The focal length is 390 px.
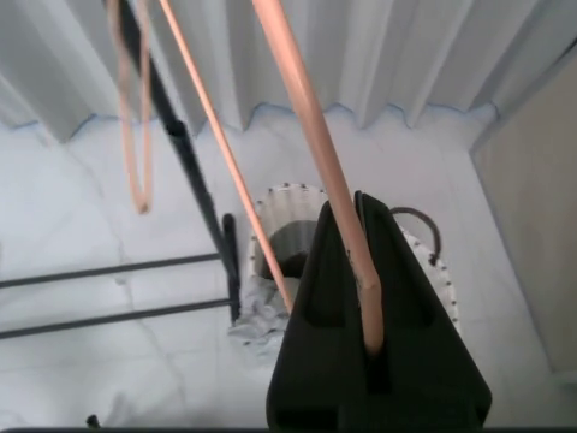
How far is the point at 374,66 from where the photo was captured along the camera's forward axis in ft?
3.745

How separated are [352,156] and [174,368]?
87.0cm

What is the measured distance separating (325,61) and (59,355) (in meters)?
1.126

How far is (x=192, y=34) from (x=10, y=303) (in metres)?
0.909

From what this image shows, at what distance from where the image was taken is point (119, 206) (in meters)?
1.271

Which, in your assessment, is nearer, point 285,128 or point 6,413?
point 6,413

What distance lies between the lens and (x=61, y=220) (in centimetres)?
125.0

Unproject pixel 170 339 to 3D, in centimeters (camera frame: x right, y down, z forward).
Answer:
(-33.1, 34.7, 112.1)

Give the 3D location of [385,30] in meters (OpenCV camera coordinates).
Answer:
(0.258, -0.495, 1.016)

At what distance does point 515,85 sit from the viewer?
1.317 metres

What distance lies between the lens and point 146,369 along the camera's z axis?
108.9cm

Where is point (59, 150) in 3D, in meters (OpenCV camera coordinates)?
(-0.757, -0.217, 1.342)

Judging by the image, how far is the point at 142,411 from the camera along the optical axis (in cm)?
104.9

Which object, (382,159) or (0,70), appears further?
(382,159)

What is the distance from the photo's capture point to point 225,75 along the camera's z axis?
115.0cm

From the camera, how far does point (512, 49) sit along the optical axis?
1185 mm

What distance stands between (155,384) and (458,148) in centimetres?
125.2

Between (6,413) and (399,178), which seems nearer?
(6,413)

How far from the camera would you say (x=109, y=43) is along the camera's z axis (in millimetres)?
1089

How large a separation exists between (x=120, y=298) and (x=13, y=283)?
30.3 cm

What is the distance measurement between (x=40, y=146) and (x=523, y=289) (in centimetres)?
163.9
